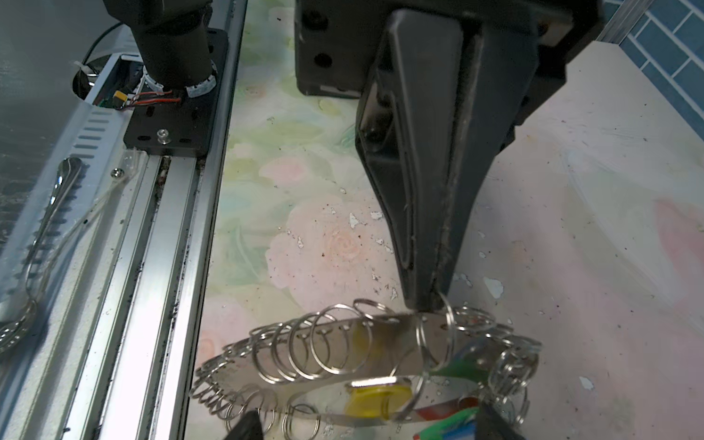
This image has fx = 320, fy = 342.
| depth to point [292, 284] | 0.260 metres |
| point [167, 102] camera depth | 0.333 metres |
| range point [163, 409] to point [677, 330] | 0.448 metres |
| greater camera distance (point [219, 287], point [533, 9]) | point [219, 287] |
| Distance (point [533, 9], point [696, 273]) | 0.429 metres |
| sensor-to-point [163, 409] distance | 0.201 metres |
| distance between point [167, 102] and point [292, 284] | 0.220 metres |
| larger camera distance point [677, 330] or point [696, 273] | point [696, 273] |
